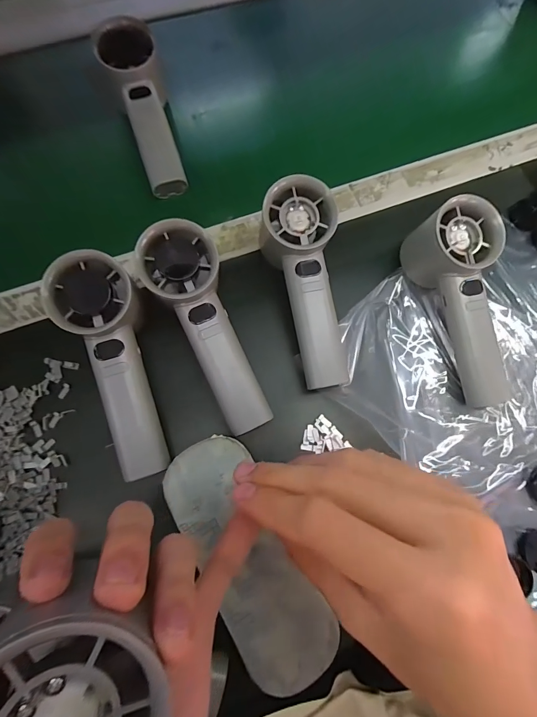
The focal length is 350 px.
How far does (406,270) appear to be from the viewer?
0.306 meters

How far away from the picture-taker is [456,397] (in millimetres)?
288

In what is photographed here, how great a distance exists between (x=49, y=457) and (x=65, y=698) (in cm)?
19.3

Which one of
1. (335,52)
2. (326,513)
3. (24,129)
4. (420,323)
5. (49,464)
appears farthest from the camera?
(24,129)

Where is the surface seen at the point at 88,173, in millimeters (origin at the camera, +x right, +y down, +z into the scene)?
(-429, -441, 824)

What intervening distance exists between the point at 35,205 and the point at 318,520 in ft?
2.724

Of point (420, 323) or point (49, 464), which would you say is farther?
point (420, 323)

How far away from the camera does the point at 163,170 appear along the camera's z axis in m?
0.316

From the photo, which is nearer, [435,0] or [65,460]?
[65,460]

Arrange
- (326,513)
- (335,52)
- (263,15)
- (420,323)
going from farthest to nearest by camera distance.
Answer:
(335,52)
(263,15)
(420,323)
(326,513)

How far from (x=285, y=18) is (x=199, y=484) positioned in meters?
0.601

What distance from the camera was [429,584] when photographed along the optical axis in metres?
0.104

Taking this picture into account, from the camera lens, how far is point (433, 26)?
1.627 ft

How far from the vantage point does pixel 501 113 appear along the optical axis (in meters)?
0.541

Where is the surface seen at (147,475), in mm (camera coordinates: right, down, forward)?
(-85, 82, 244)

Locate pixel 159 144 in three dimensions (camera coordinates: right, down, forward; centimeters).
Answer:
(-10.1, -19.8, 32.1)

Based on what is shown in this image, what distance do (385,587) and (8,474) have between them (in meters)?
0.265

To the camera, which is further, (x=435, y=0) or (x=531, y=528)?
(x=435, y=0)

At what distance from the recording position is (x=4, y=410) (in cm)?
26.2

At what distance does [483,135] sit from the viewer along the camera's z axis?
0.563 meters

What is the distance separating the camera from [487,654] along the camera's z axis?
10.3cm

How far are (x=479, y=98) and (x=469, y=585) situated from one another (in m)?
0.691

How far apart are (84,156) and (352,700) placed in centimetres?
105.2
